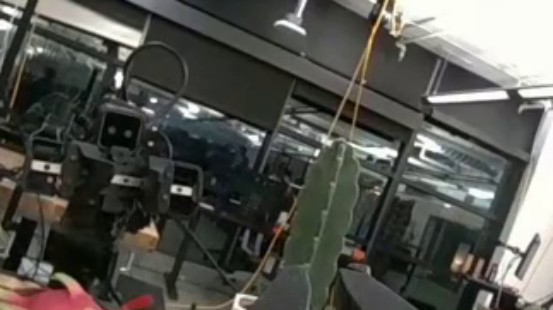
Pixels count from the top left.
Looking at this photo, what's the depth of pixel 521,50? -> 16.2 ft
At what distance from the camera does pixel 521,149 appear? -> 18.4 ft
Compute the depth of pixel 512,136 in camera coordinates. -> 18.4 ft
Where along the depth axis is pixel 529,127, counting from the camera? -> 18.5 ft
